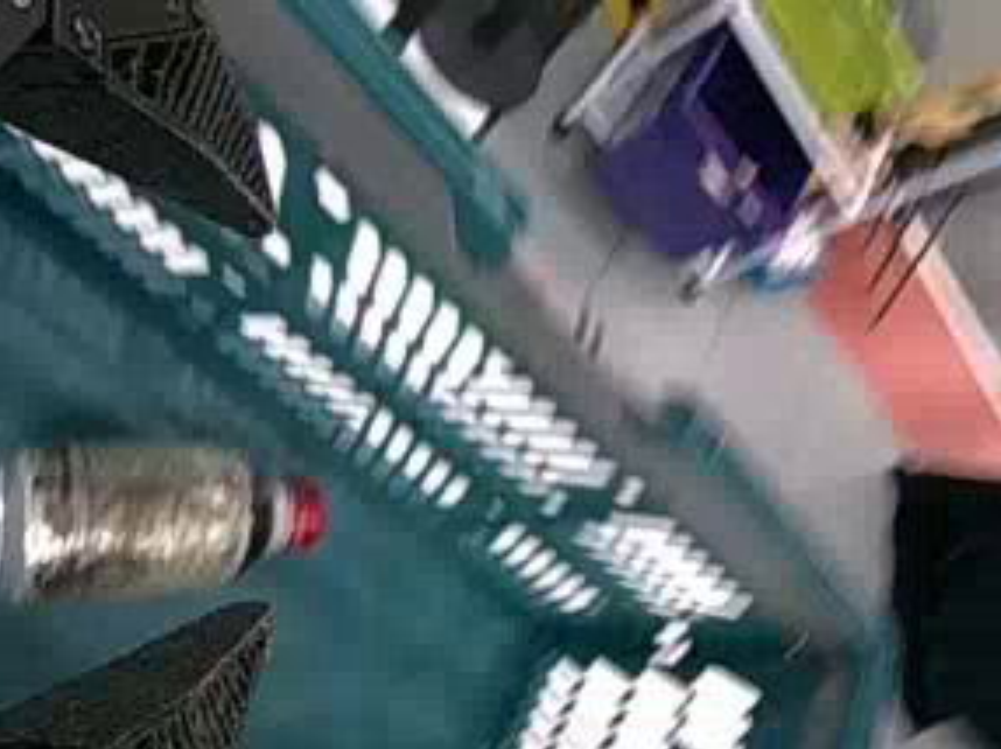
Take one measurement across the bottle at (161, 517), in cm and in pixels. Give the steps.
True span ≈ 6.6 cm
Edge pixels: (161, 446), (161, 593)
Span in the image = 593 − 446 = 147 px
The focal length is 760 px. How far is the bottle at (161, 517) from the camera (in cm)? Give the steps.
Depth = focal length × true span ÷ span in the image = 760 × 6.6 ÷ 147 = 34.1 cm
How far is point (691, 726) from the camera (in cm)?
38.9
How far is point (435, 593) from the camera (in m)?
0.48
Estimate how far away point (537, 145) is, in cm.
168.4
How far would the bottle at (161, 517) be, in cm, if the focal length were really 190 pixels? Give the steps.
Depth = focal length × true span ÷ span in the image = 190 × 6.6 ÷ 147 = 8.5 cm
